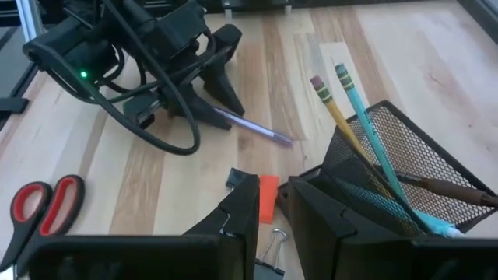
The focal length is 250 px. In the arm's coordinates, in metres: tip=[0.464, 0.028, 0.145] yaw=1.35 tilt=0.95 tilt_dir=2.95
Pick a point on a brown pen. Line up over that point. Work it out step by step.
Brown pen: at (447, 189)
Going straight down, the gripper lands at: (265, 253)
Offset right in the picture ≈ 0.128 m
Offset up in the picture ≈ 0.027 m
Picture right, in the arm's axes = (cos(yaw), sin(yaw)) = (cos(1.35), sin(1.35)) = (0.219, 0.976)
Picture up, in the arm's axes = (-sin(yaw), cos(yaw)) = (-0.976, 0.219)
Move = offset right · picture right + offset up · picture up = 0.128 · (0.219, 0.976) + 0.027 · (-0.976, 0.219) = (0.002, 0.131) m
New position = tip + move = (0.464, 0.028) + (0.002, 0.131) = (0.466, 0.159) m
Length of the move = √(0.002² + 0.131²) = 0.131 m
Lined up before moving (within 0.02 m)? 0.131 ≥ 0.02, so no
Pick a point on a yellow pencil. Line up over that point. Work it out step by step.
Yellow pencil: at (341, 124)
Going straight down, the gripper lands at: (265, 253)
Offset right in the picture ≈ 0.057 m
Offset up in the picture ≈ 0.071 m
Picture right, in the arm's axes = (cos(yaw), sin(yaw)) = (cos(1.35), sin(1.35)) = (0.219, 0.976)
Picture up, in the arm's axes = (-sin(yaw), cos(yaw)) = (-0.976, 0.219)
Move = offset right · picture right + offset up · picture up = 0.057 · (0.219, 0.976) + 0.071 · (-0.976, 0.219) = (-0.057, 0.071) m
New position = tip + move = (0.464, 0.028) + (-0.057, 0.071) = (0.407, 0.099) m
Length of the move = √((-0.057)² + 0.071²) = 0.091 m
Lined up before moving (within 0.02 m)? 0.091 ≥ 0.02, so no
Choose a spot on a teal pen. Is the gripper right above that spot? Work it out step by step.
Teal pen: at (379, 156)
Going straight down, the gripper lands at: (265, 253)
Offset right in the picture ≈ 0.086 m
Offset up in the picture ≈ 0.053 m
Picture right, in the arm's axes = (cos(yaw), sin(yaw)) = (cos(1.35), sin(1.35)) = (0.219, 0.976)
Picture up, in the arm's axes = (-sin(yaw), cos(yaw)) = (-0.976, 0.219)
Move = offset right · picture right + offset up · picture up = 0.086 · (0.219, 0.976) + 0.053 · (-0.976, 0.219) = (-0.033, 0.096) m
New position = tip + move = (0.464, 0.028) + (-0.033, 0.096) = (0.431, 0.124) m
Length of the move = √((-0.033)² + 0.096²) = 0.102 m
Lined up (within 0.02 m)? 0.102 ≥ 0.02, so no
